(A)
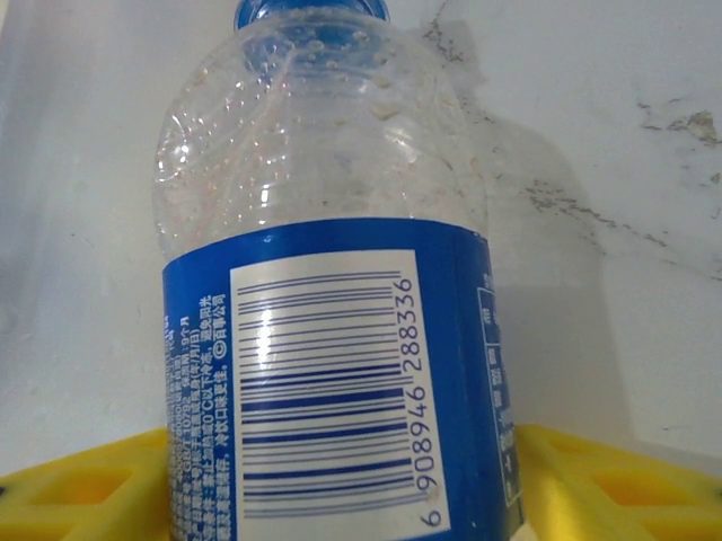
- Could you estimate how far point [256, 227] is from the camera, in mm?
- around 60 mm
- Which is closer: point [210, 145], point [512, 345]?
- point [210, 145]
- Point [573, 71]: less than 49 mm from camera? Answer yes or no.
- no
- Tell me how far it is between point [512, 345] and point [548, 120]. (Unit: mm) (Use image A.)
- around 53 mm
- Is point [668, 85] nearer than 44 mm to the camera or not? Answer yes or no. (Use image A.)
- no
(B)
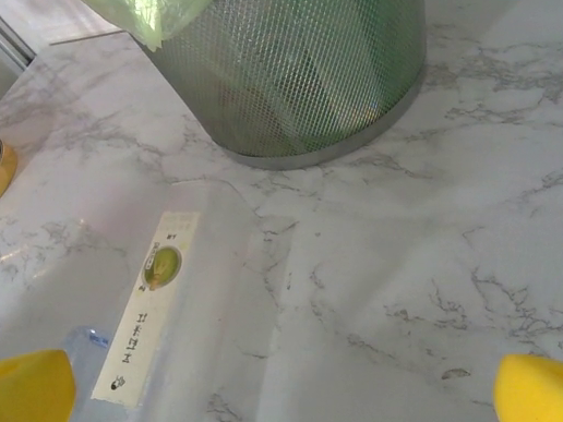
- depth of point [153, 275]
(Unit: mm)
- around 268 mm
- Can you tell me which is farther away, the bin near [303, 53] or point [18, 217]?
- point [18, 217]
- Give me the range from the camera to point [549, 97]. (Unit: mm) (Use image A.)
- around 104 mm
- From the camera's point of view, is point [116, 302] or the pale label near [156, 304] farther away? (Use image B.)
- point [116, 302]
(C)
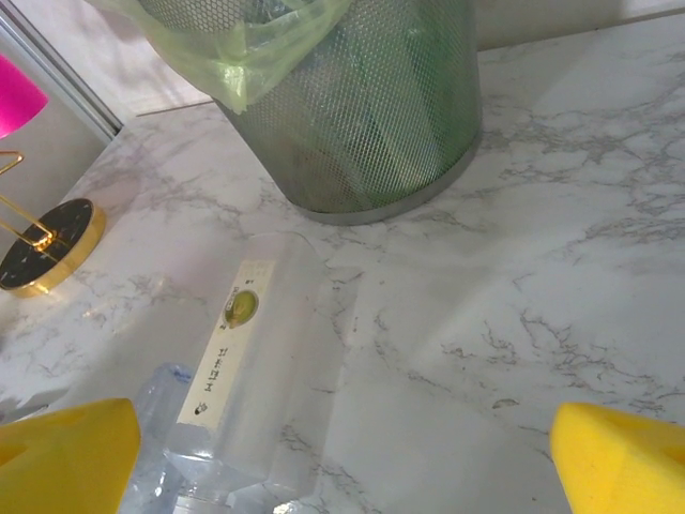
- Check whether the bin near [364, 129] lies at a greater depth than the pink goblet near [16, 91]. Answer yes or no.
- no
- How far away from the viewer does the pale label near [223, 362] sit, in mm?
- around 272 mm
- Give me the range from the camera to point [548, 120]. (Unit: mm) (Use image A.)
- around 103 mm
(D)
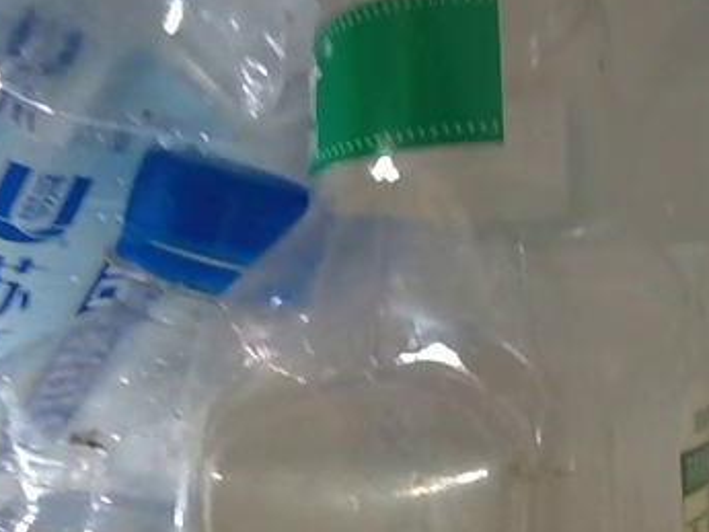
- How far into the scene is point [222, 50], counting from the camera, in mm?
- around 157 mm
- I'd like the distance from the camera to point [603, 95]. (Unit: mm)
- around 120 mm
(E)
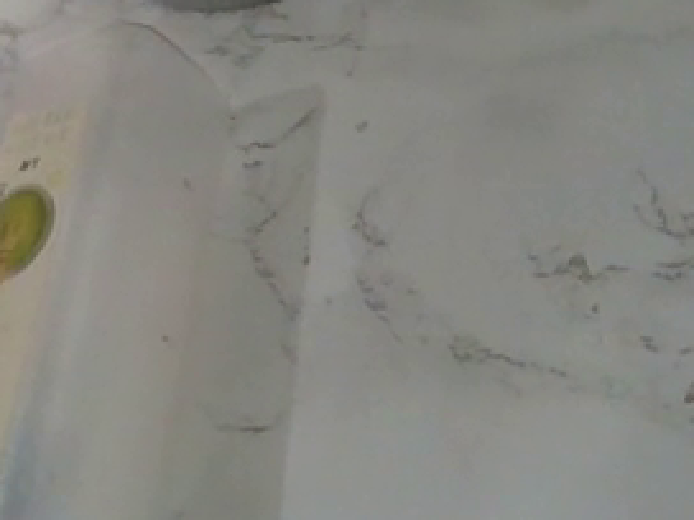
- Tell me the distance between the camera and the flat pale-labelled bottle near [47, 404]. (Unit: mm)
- around 246 mm
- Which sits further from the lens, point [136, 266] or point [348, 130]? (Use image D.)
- point [136, 266]
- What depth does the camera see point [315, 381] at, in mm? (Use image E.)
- around 269 mm
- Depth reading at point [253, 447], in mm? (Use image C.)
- around 258 mm
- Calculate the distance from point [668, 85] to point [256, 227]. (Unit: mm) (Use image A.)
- around 96 mm
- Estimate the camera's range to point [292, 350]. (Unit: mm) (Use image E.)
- around 277 mm
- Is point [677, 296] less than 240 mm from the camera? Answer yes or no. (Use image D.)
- yes
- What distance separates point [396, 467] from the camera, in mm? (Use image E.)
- around 247 mm
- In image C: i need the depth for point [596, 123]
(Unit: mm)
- around 347 mm
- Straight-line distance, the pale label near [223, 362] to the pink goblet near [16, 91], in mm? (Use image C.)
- around 424 mm
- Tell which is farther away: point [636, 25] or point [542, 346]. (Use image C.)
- point [636, 25]
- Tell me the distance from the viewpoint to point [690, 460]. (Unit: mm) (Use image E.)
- around 215 mm
